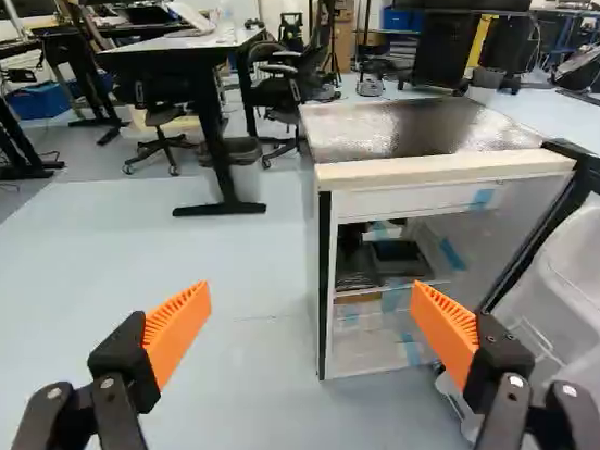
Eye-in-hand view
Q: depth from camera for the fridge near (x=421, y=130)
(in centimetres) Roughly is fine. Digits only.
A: 51
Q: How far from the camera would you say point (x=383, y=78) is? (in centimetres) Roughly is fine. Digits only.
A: 432
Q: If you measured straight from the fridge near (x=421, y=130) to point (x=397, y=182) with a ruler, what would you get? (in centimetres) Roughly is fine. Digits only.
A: 19
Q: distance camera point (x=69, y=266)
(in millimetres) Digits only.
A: 1351
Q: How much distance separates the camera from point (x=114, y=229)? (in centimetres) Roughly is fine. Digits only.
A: 157
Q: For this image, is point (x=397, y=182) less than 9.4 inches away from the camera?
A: no
